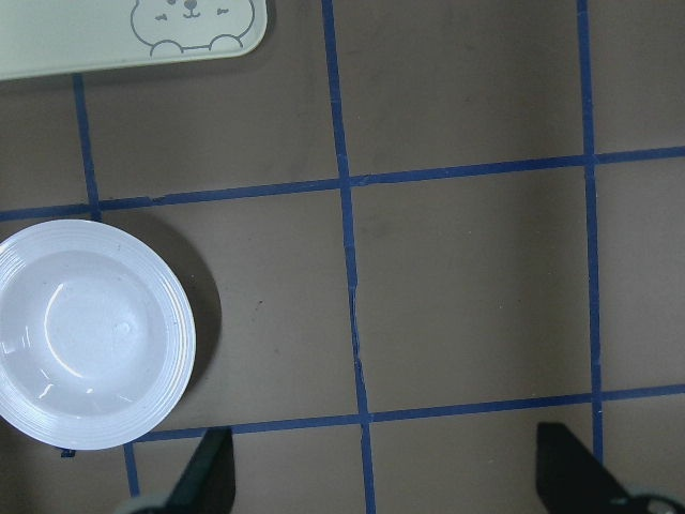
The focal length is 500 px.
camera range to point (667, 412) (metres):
0.51
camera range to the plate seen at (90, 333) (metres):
0.49
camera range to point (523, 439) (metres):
0.51
